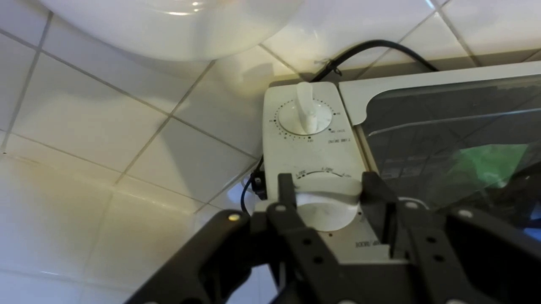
Prompt: what is distance of the surface at 42,139 to the camera
Report lengths in centimetres. No need to be exact. Answer in a sentence.
Response: Looking through the camera, the surface at 42,139 is about 31 cm away.

Prompt: Estimate how far from the lens the surface at 77,160 is. Report lengths in centimetres. No need to be exact. Answer in a sentence.
Response: The surface at 77,160 has a depth from the camera of 34 cm.

Prompt: Checking: how far is the surface at 144,96 from my camera right now? Report lengths in centimetres. No need to be exact. Answer in a sentence.
Response: Measured from the camera, the surface at 144,96 is 28 cm away.

Prompt: How far off is the surface at 42,139 from the surface at 7,173? Report lengths in centimetres. No need to be exact. Answer in a sentence.
Response: Taking depth into account, the surface at 7,173 and the surface at 42,139 are 5 cm apart.

Prompt: Please tell me the depth of the surface at 54,258 as seen from the camera. Report lengths in centimetres. No need to be exact. Tell me briefly.
Response: The camera depth at the surface at 54,258 is 31 cm.

Prompt: What distance separates the surface at 44,12 from the camera? Report lengths in centimetres. No need to be exact. Answer in a sentence.
Response: The camera sees the surface at 44,12 at a depth of 22 cm.

Prompt: Camera distance of the surface at 7,173? Report lengths in centimetres. No need to be exact. Answer in a sentence.
Response: The camera sees the surface at 7,173 at a depth of 32 cm.

Prompt: Along the viewing direction, how far away is the surface at 255,82? Report lengths in centimetres. No need to be exact. Answer in a sentence.
Response: The camera is separated from the surface at 255,82 by 28 cm.

